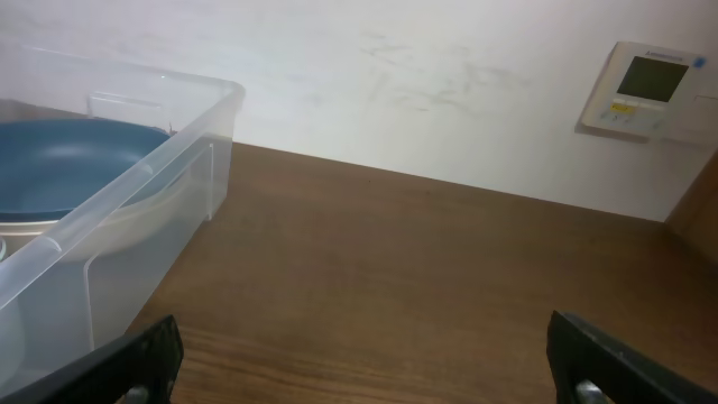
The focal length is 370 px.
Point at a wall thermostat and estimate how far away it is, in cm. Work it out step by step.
Location: (644, 91)
Edges: (599, 81), (692, 100)
Apparent span = sqrt((692 - 599)^2 + (100 - 81)^2) = 95 px
True span ≈ 14.0 cm
Distance from the camera = focal length * true span / apparent span = 370 * 14.0 / 95 = 54.5 cm
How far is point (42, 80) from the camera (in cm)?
41.7
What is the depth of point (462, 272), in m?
0.415
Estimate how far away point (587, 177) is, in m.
0.612
